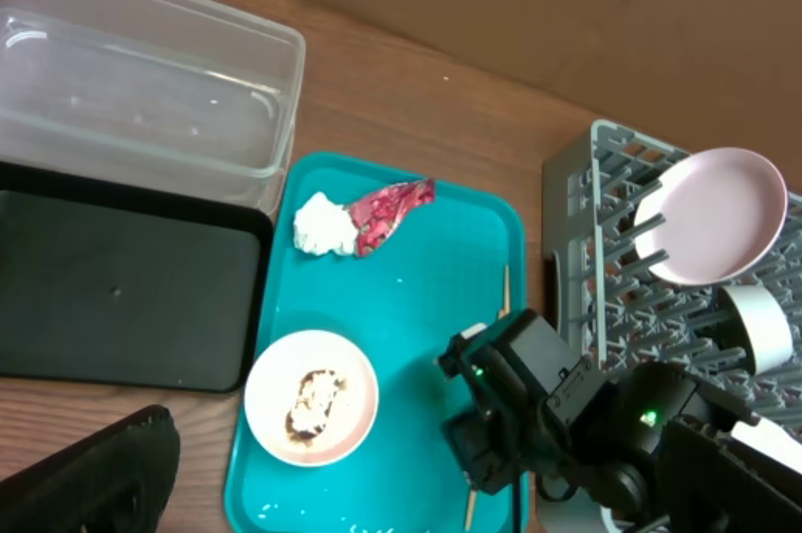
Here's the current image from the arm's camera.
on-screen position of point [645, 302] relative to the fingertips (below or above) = Above
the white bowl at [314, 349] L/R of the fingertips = Left
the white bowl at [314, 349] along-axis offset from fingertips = 32.8 cm
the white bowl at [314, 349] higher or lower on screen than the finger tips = Higher
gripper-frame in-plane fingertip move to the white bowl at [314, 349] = 10.3 cm to the left and 22.4 cm down
